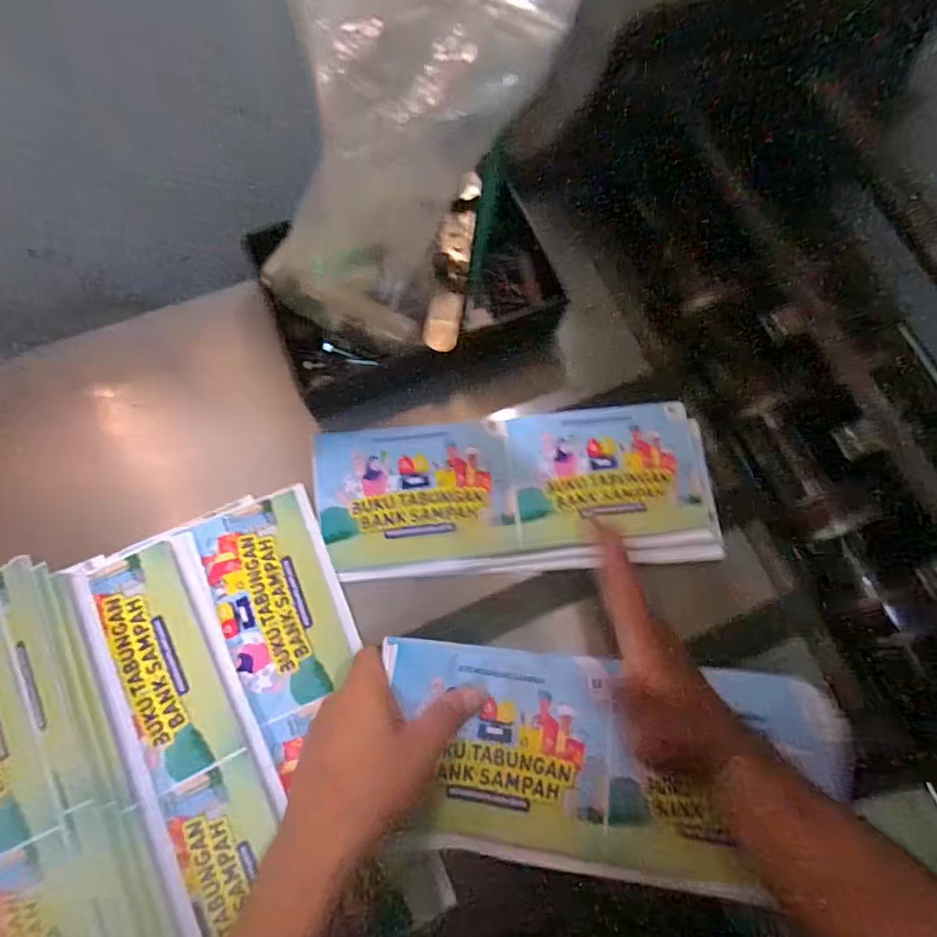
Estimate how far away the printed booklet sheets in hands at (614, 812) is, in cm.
35.7
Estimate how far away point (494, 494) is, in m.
0.424
